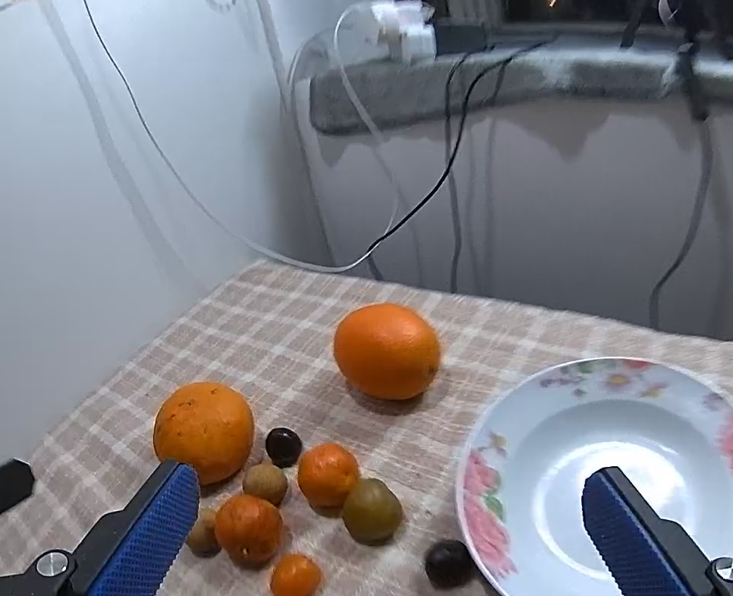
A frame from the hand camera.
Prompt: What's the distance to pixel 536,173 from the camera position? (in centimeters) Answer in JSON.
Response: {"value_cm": 46.6}

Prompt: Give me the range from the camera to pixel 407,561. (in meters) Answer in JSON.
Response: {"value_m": 0.220}

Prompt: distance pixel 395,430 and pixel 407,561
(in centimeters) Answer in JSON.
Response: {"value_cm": 9.8}

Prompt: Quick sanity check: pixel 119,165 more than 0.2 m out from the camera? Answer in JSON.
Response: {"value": true}

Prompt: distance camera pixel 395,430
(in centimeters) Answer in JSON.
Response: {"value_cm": 30.3}

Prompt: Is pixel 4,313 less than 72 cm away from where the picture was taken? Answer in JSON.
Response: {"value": true}

